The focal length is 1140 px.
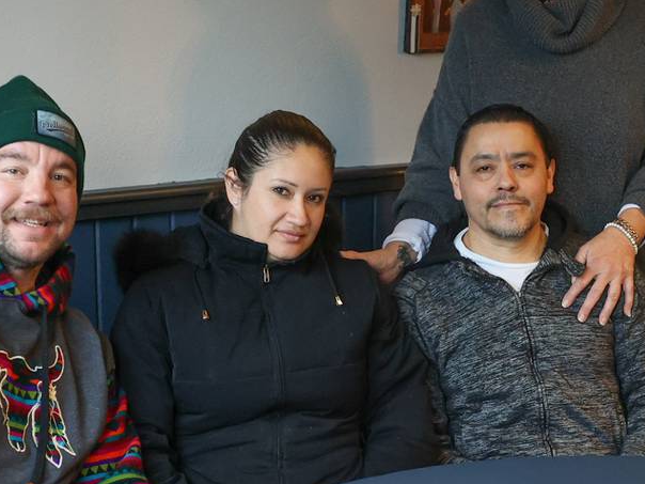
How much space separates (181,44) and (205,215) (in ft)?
2.26

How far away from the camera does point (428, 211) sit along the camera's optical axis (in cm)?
247

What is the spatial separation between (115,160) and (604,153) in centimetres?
106

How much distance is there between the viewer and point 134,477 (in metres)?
1.81

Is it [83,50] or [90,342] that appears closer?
[90,342]

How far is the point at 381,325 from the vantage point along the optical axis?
7.00 feet

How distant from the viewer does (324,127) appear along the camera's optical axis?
289 cm

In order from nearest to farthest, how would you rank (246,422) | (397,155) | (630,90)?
(246,422) < (630,90) < (397,155)

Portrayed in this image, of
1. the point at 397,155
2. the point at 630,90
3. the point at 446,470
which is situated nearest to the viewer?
the point at 446,470

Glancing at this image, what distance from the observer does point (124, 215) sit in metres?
2.56

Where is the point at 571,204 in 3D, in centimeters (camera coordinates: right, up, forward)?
(52, 8, 240)

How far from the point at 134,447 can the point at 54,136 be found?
525 mm

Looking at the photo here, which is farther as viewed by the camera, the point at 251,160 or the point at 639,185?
the point at 639,185

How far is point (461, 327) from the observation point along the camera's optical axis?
2205 millimetres

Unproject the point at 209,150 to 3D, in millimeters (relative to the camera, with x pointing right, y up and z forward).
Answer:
(-267, 216, 2692)

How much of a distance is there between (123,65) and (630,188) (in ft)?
3.68

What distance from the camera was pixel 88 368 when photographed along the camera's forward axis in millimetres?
1799

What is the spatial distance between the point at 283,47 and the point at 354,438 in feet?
3.58

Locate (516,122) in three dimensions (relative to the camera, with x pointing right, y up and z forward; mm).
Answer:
(372, 229, 2217)

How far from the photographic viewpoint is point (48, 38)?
2.42 meters

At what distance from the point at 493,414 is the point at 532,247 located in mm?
338

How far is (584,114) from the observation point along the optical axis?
2.39m

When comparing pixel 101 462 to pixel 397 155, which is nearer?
pixel 101 462
